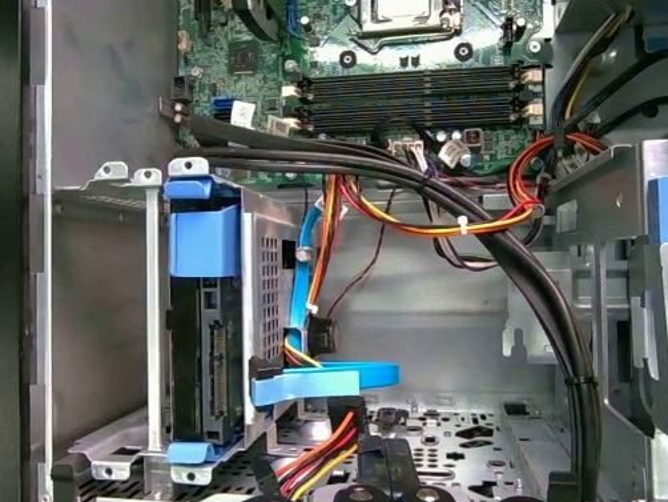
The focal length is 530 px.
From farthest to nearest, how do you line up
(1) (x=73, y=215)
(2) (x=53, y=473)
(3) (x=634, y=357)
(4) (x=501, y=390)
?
1. (4) (x=501, y=390)
2. (1) (x=73, y=215)
3. (2) (x=53, y=473)
4. (3) (x=634, y=357)

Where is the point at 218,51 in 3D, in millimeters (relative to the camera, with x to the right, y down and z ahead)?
(-79, -137, 362)

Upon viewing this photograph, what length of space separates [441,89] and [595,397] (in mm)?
206

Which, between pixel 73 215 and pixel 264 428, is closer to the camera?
pixel 264 428

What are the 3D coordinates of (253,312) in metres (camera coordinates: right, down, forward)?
(-0.034, 0.026, 0.222)

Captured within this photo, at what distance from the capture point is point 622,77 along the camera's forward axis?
292mm

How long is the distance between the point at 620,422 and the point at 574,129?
17.9cm

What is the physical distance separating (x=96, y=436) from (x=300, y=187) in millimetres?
194

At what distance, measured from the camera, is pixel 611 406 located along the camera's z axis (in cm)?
21.1

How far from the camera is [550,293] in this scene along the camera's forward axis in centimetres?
21.9

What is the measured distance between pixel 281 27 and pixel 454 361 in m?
0.24

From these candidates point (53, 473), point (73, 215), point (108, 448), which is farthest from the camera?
point (73, 215)

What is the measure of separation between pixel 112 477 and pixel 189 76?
0.26 m

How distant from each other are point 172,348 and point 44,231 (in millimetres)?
69

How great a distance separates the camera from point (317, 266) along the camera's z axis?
11.46 inches

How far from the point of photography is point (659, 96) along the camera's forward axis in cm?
31.6

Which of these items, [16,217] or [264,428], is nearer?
[16,217]

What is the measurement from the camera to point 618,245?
214 millimetres

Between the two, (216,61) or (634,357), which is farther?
(216,61)

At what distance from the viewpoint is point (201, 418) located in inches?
8.41

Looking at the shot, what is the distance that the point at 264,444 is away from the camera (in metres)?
0.24

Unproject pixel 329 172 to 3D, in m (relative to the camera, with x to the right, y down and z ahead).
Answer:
(-0.002, -0.042, 0.280)

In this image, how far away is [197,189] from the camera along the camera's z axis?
0.678 feet
